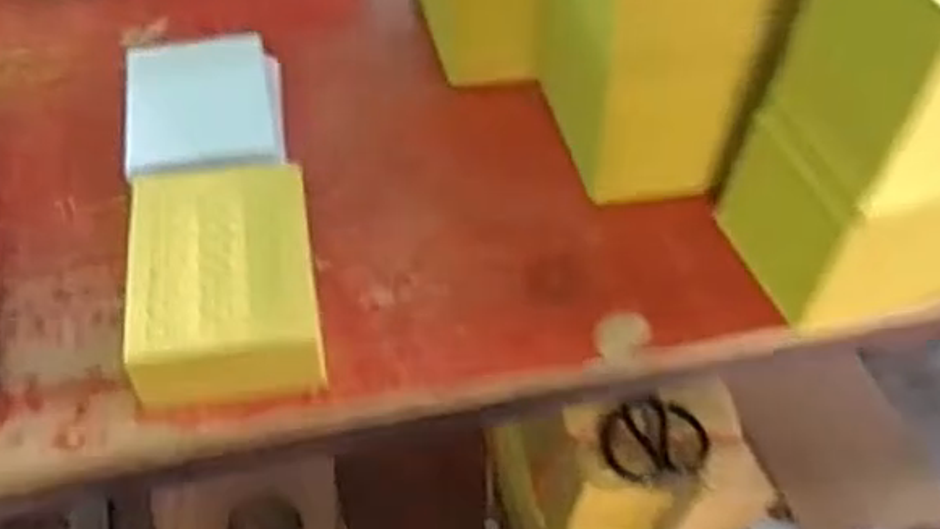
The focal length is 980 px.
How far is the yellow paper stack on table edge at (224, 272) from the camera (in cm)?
64.1
